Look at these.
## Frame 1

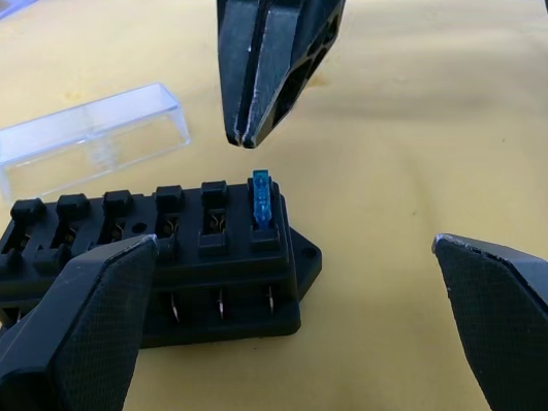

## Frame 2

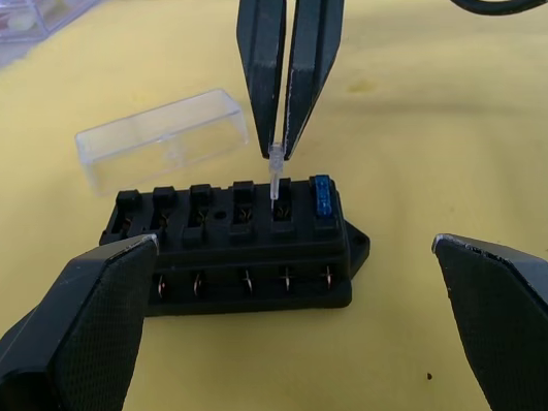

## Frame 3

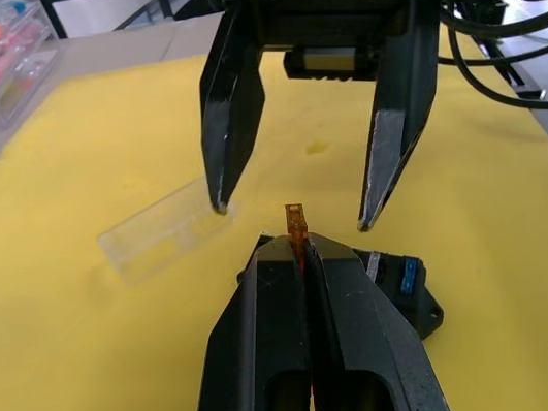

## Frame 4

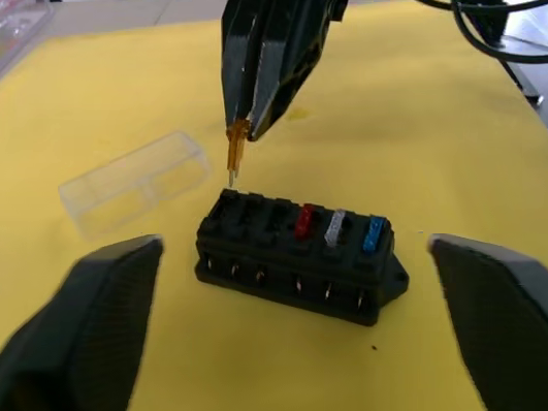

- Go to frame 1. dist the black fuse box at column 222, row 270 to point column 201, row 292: 1.0 centimetres
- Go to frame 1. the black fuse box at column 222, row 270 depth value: 11.6 centimetres
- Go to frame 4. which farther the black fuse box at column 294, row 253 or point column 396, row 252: point column 396, row 252
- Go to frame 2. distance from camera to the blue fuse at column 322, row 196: 14.5 centimetres
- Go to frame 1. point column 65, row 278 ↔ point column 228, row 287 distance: 5.5 centimetres
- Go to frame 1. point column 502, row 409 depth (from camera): 7.6 centimetres
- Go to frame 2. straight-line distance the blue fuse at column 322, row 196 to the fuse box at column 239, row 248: 3.5 centimetres
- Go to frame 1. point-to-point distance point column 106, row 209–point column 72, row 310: 6.9 centimetres
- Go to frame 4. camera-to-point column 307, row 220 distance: 18.1 centimetres
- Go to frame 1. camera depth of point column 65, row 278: 7.0 centimetres
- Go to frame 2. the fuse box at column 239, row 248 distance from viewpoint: 13.8 centimetres
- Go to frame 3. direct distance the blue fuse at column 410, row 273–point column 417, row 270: 0.4 centimetres
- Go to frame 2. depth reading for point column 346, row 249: 13.8 centimetres
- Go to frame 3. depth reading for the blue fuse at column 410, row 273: 18.7 centimetres
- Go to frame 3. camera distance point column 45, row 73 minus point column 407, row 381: 52.2 centimetres
